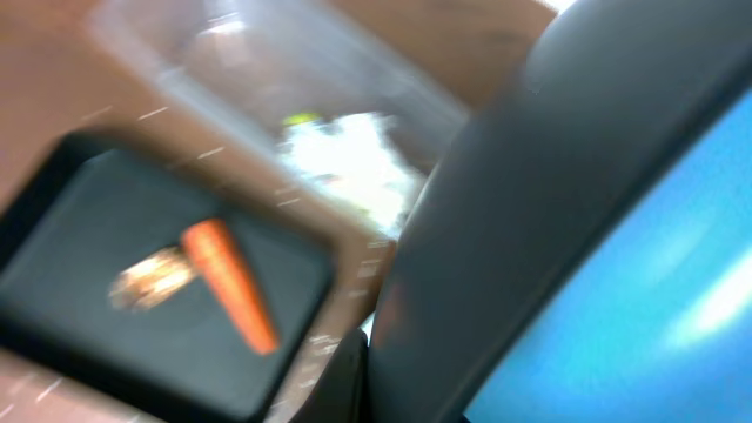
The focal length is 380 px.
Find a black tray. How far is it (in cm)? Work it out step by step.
Location: (106, 207)
Endpoints: (97, 388), (197, 187)
Size in the image = √((197 - 97)² + (388 - 187)²) = 225 px
True size ≈ 19.6 cm
Distance from the camera = focal length · true size / size in the image = 380 · 19.6 / 225 = 33.1 cm
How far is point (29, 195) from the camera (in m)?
0.331
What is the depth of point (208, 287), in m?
0.363
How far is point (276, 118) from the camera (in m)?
0.407
